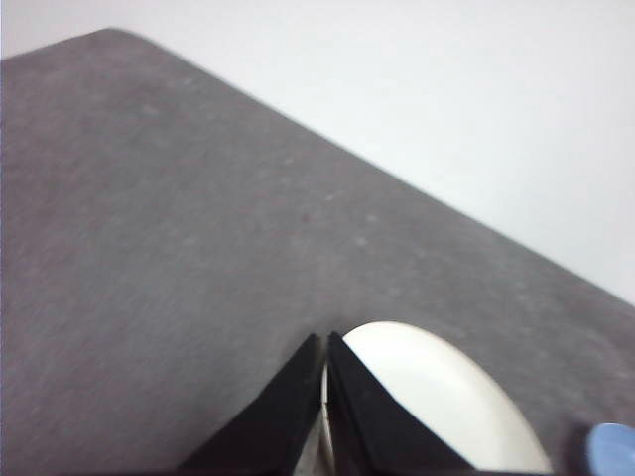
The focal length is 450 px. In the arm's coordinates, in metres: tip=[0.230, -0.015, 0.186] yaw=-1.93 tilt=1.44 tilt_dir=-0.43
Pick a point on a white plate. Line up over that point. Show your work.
White plate: at (437, 402)
Going straight down, the gripper lands: below the picture
Offset right in the picture ≈ 0.186 m
Offset up in the picture ≈ 0.174 m
Picture right, in the arm's axes = (cos(yaw), sin(yaw)) = (cos(-1.93), sin(-1.93)) = (-0.352, -0.936)
Picture up, in the arm's axes = (-sin(yaw), cos(yaw)) = (0.936, -0.352)
Move = offset right * picture right + offset up * picture up = 0.186 * (-0.352, -0.936) + 0.174 * (0.936, -0.352) = (0.097, -0.235) m
Goal = tip + move = (0.230, -0.015) + (0.097, -0.235) = (0.327, -0.250) m
Distance to move = sqrt(0.097^2 + (-0.235)^2) = 0.254 m
Lined up before moving (within 0.02 m)? 0.254 >= 0.02, so no
